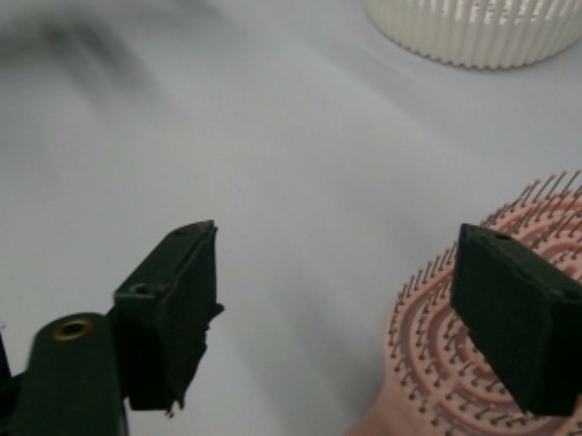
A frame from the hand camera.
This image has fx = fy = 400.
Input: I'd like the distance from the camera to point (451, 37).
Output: 22.9 cm
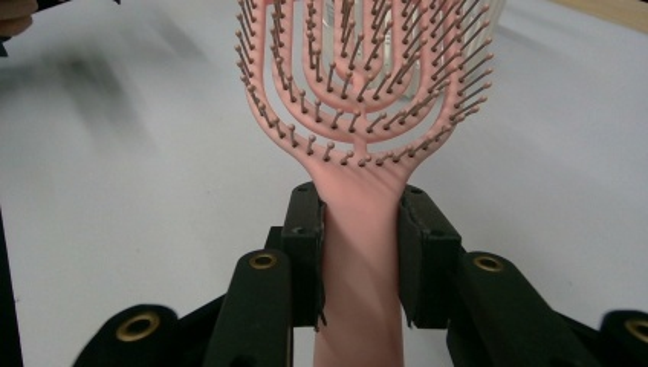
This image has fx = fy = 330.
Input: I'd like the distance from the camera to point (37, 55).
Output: 37.3 cm
